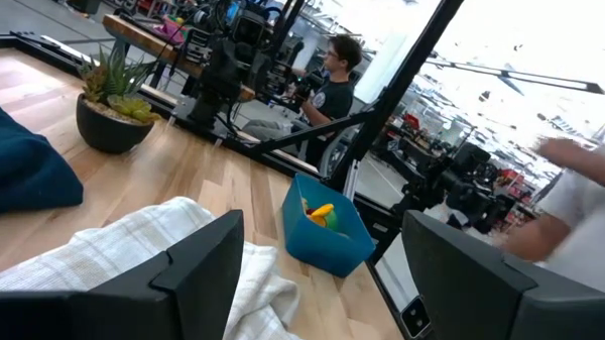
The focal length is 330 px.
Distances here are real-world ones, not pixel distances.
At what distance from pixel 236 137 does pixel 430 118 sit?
13.278 ft

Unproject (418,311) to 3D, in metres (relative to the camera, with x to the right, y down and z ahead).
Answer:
(0.160, 0.195, 0.448)

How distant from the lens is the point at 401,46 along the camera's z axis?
4138 mm

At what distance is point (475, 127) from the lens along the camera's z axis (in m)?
4.089

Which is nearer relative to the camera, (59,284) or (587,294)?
(587,294)

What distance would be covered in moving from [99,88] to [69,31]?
452.7 centimetres

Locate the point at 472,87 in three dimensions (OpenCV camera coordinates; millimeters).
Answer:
(2132, -1038, 4089)

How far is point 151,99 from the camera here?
712 millimetres

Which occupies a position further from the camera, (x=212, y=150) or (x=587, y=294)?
(x=212, y=150)

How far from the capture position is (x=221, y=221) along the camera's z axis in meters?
0.094

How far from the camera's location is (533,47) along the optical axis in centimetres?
368.1

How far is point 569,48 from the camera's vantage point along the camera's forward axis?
3437 millimetres

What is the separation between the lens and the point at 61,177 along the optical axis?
0.336m

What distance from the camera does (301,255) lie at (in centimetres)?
48.4

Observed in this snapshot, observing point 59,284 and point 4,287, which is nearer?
point 4,287

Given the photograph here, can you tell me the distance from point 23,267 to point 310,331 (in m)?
0.272

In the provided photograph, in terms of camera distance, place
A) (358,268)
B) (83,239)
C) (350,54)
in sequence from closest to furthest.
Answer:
(83,239), (358,268), (350,54)

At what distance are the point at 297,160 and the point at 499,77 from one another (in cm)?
394.4

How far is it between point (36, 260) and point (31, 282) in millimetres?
25

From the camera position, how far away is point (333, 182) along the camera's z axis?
0.827 meters

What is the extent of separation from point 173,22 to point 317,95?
3.185 feet

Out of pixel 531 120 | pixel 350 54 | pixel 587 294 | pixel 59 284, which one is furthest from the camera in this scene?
pixel 531 120

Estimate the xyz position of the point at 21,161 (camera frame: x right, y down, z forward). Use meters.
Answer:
(-0.269, -0.008, 0.307)
